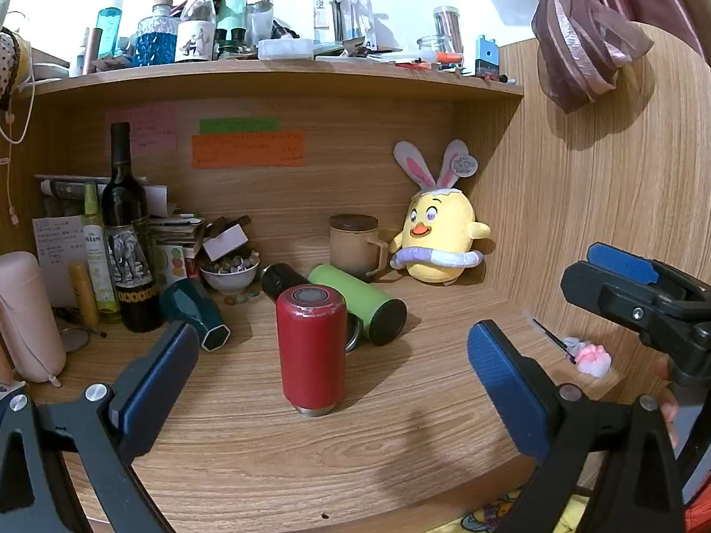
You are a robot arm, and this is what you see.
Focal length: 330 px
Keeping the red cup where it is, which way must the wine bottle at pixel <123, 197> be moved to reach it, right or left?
right

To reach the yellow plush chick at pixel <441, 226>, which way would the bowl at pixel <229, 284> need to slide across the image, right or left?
right

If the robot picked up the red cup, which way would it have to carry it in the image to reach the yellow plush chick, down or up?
up

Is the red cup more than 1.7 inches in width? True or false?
true

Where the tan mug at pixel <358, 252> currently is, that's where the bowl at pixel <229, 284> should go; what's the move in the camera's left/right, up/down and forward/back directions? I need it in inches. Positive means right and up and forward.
8.4, 1.9, 2.0

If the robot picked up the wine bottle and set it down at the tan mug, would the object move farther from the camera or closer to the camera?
farther

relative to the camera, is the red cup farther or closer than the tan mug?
closer

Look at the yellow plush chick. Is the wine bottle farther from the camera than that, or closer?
closer

